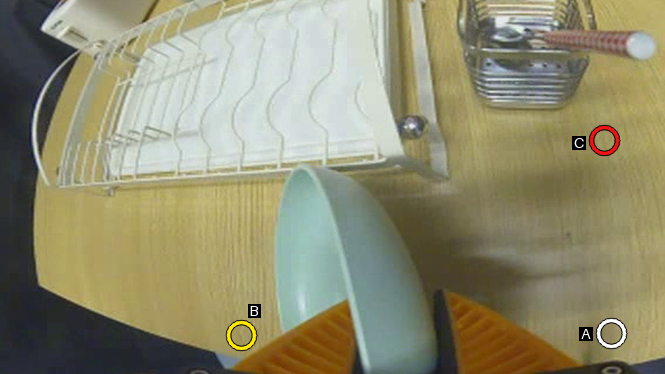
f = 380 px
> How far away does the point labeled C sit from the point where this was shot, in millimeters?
218
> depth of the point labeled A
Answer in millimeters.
188
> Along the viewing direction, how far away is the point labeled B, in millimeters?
313
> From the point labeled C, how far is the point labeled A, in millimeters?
157
